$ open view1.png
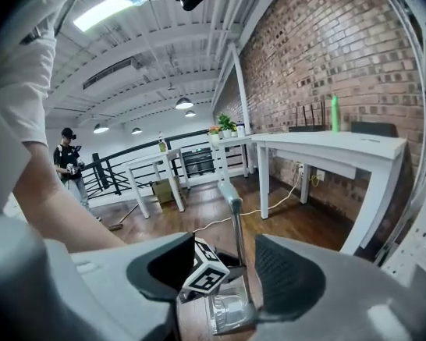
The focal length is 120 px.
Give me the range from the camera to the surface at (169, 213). ~4.7 ft
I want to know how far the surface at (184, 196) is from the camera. ~6.0 ft
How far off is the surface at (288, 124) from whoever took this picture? ~3.7 ft
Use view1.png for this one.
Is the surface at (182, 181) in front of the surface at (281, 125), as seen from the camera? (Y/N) N
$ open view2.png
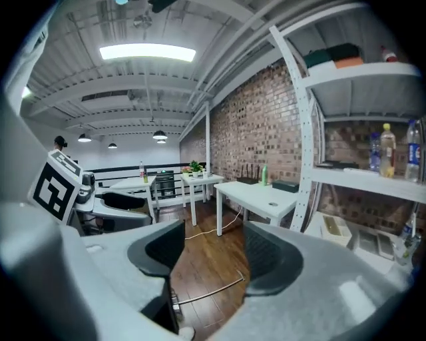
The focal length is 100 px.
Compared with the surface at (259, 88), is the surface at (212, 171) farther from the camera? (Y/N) Y
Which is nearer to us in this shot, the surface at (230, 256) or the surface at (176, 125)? The surface at (230, 256)
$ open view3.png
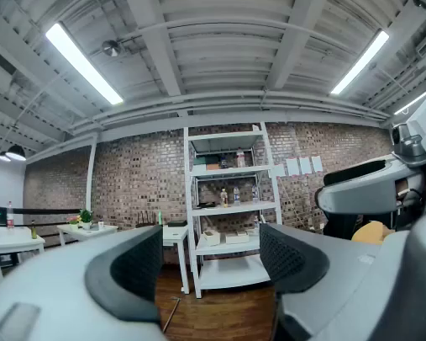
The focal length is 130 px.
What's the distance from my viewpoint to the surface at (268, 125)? ~6.9 ft
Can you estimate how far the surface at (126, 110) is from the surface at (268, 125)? ~7.9 ft
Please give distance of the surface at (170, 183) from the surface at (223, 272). ~4.8 ft
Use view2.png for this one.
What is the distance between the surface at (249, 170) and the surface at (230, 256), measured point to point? ~3.7 ft
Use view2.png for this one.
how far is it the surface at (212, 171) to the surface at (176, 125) ~13.3 ft
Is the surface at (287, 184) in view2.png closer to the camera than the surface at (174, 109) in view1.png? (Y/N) Y
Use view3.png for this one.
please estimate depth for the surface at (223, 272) ~4.3 ft
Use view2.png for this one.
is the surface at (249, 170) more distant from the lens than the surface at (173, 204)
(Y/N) N
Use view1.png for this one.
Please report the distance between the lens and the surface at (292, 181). ~4.0 ft
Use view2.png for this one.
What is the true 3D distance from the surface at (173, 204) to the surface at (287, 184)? ~7.5 ft
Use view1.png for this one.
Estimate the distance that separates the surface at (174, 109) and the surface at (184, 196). ~18.3 ft
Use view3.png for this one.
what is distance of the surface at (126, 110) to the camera ~5.4 ft
